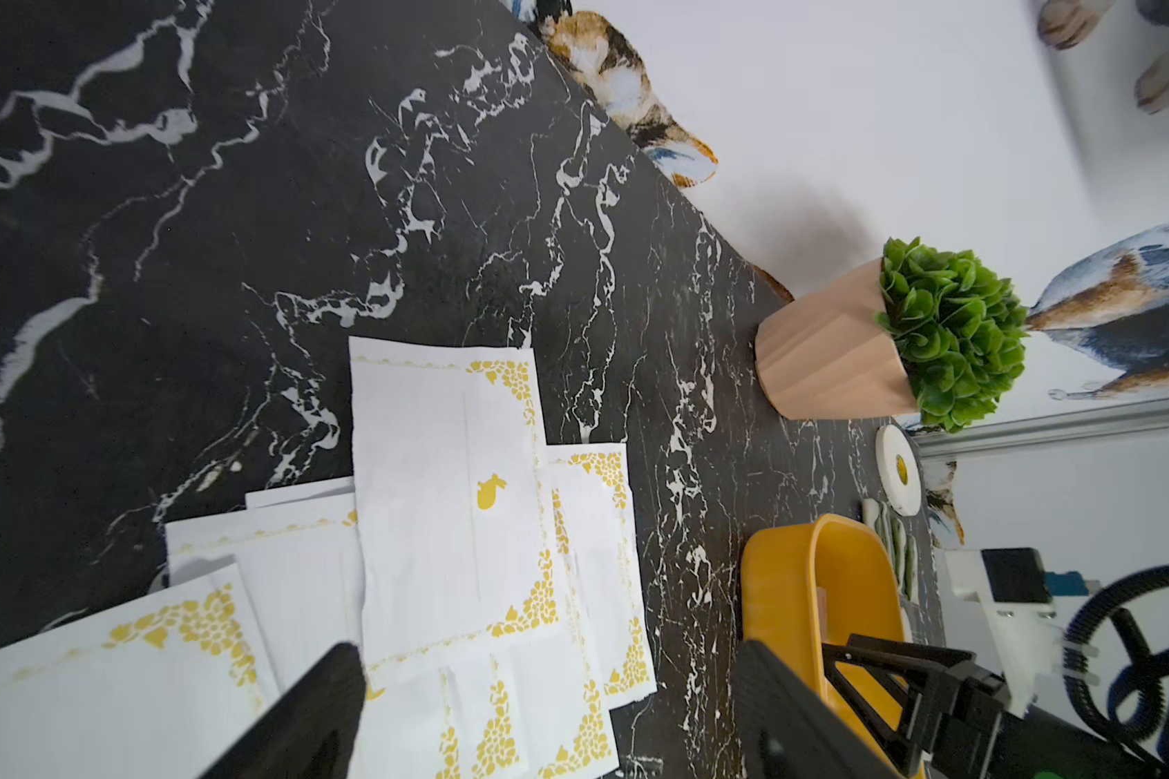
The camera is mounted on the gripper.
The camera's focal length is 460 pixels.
Width across the stationery paper at pixel (448, 412), please. Use centimeters.
Answer: about 9.5 centimetres
The stationery paper at pixel (448, 412) is how far from the camera (centimeters)?
Answer: about 23.5 centimetres
